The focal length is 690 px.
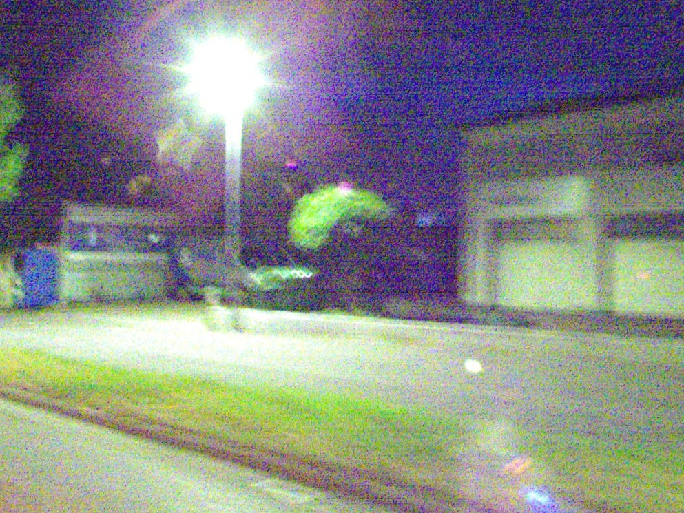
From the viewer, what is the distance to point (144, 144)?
146ft

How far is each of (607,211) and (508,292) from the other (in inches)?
167

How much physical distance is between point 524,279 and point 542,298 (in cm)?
86

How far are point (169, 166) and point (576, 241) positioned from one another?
24932 mm

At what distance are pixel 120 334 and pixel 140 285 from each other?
12.1 metres

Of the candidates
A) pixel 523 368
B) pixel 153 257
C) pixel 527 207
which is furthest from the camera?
pixel 153 257

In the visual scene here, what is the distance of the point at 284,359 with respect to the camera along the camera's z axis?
37.3 feet

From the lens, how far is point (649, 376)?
874cm

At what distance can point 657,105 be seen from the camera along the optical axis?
18920 millimetres

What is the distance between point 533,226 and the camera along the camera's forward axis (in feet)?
72.9

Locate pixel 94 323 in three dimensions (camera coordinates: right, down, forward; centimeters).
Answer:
(-751, 199, 2107)

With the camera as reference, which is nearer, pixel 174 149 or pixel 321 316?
pixel 321 316

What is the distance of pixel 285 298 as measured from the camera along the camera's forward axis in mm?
17283

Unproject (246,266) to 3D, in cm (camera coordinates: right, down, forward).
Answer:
(-355, 35, 2579)

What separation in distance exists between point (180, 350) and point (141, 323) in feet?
25.3

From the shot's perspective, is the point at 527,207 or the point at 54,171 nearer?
the point at 527,207

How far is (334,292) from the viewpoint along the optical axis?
18705 millimetres

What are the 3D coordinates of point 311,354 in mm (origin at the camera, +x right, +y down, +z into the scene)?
(-523, 1663, 11967)

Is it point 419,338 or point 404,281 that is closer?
point 419,338

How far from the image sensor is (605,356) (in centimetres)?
1050

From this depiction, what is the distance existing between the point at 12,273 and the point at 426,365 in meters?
21.0

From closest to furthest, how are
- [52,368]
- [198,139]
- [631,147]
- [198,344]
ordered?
[52,368] → [198,344] → [631,147] → [198,139]

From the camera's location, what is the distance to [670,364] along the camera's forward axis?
9713 millimetres
